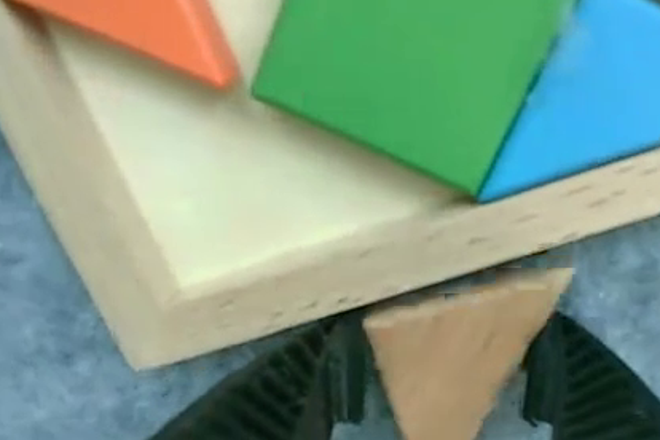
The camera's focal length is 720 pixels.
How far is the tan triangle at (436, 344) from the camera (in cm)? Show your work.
Physical size: about 2.4 cm
Edges: (376, 308), (504, 386)
Size in the image = sqrt((504 - 376)^2 + (386 - 308)^2) = 150 px
Distance = focal length * physical size / size in the image = 720 * 2.4 / 150 = 11.5 cm
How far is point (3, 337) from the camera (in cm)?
12.8
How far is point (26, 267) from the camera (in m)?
0.124
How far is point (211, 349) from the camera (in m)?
0.119
